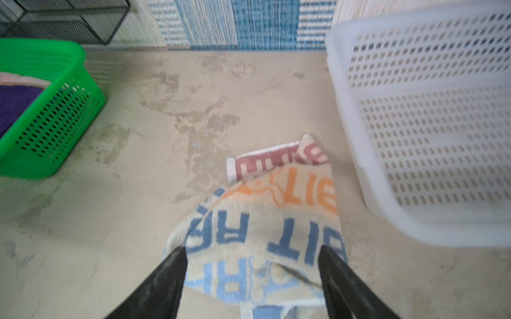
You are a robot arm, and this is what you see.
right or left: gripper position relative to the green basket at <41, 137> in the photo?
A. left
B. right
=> B. right
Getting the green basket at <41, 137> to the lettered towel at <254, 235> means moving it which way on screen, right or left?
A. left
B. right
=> B. right
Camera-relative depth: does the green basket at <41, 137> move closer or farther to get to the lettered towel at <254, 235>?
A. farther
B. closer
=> B. closer
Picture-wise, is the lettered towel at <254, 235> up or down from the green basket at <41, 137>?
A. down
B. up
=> A. down
